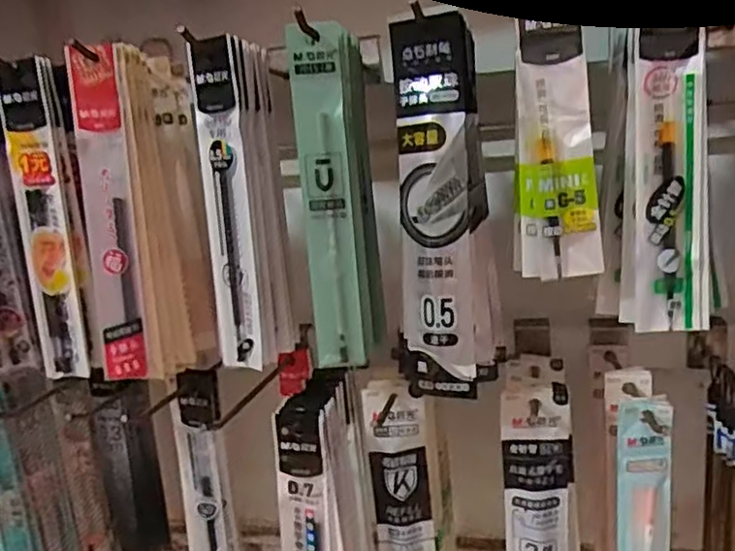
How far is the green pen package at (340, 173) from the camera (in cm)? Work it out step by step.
Edge pixels: (321, 21), (353, 366)
True size ≈ 18.8 cm
Apparent size = √((353 − 321)² + (366 − 21)²) = 346 px
Focal length ≈ 660 px
Depth = focal length × true size / apparent size = 660 × 18.8 / 346 = 35.9 cm
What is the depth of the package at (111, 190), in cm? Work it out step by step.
Edge pixels: (90, 47), (126, 380)
True size ≈ 17.8 cm
Apparent size = √((126 − 90)² + (380 − 47)²) = 335 px
Depth = focal length × true size / apparent size = 660 × 17.8 / 335 = 35.1 cm
